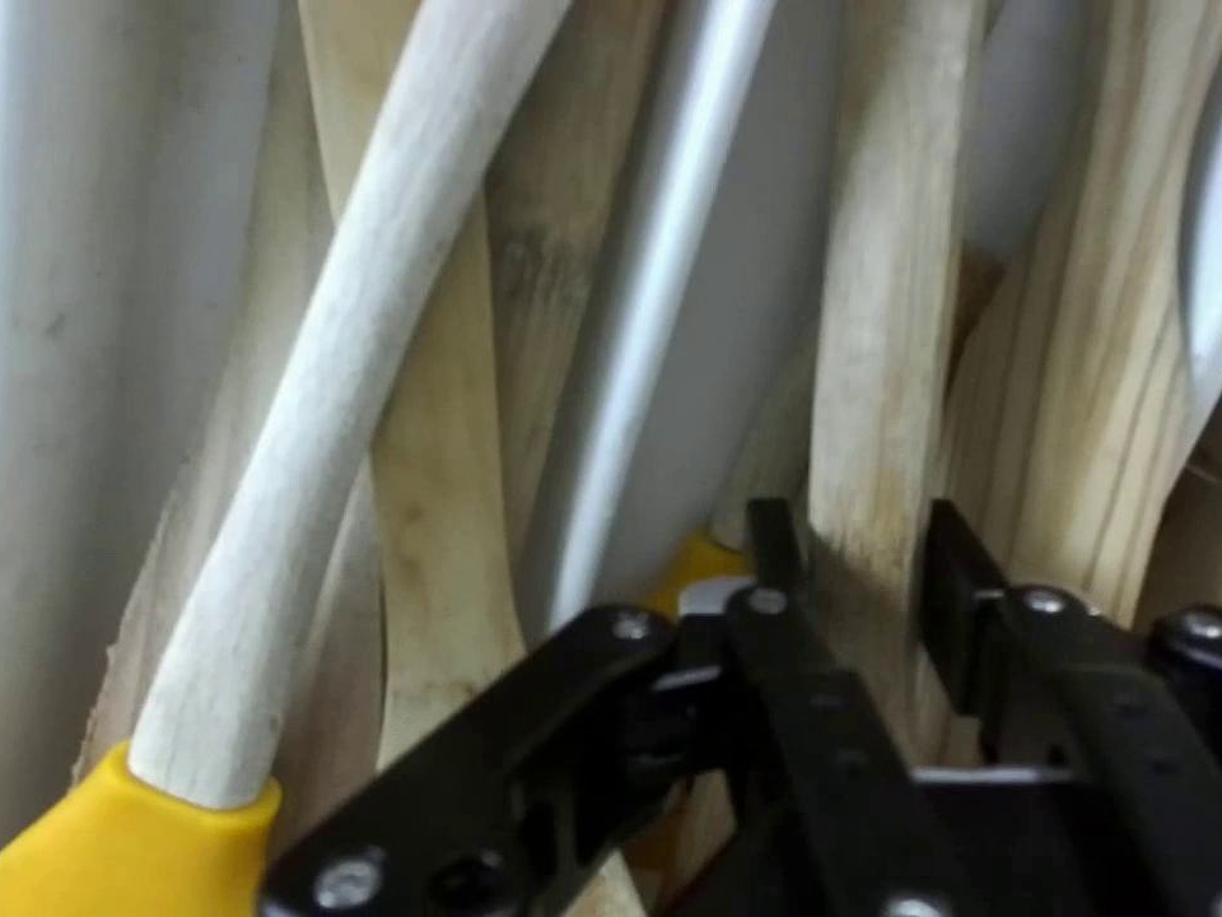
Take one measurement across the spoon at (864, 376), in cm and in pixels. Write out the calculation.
Actual size ≈ 2.1 cm
Edges: (813, 374), (944, 381)
Size in the image = sqrt((944 - 813)^2 + (381 - 374)^2) = 131 px
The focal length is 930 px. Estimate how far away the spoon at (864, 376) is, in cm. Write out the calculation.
Distance from the camera = focal length * actual size / size in the image = 930 * 2.1 / 131 = 14.9 cm
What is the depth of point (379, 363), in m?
0.133
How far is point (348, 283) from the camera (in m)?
0.129
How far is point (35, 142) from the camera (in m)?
0.129
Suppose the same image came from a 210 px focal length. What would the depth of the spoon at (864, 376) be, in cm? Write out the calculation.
Distance from the camera = focal length * actual size / size in the image = 210 * 2.1 / 131 = 3.4 cm
